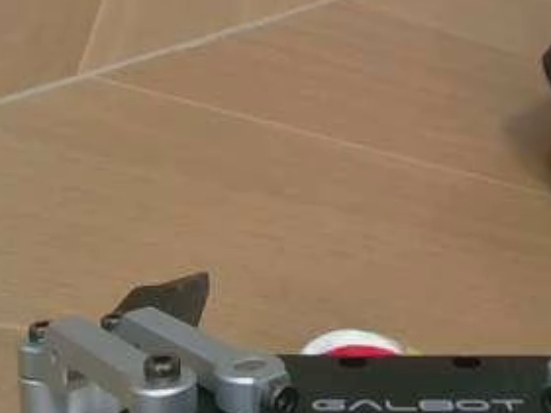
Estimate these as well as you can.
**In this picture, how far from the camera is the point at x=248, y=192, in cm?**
37.2cm

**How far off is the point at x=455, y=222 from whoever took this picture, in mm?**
405mm

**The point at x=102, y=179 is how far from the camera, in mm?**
351mm

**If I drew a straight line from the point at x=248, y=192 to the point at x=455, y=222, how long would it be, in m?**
0.114m

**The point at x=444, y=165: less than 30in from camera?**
yes

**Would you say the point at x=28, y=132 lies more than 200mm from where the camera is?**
yes

